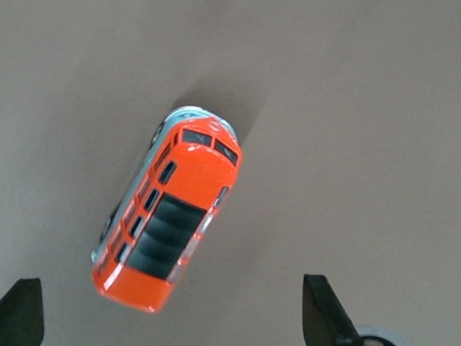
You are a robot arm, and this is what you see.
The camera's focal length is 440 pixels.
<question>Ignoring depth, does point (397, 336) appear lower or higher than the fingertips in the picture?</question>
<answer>lower</answer>
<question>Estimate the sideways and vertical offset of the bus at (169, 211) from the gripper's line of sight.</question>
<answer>left 0.8 cm and up 0.5 cm</answer>
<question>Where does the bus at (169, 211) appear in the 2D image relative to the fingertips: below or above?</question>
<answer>above</answer>
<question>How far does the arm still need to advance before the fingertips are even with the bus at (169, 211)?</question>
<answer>7.8 cm</answer>
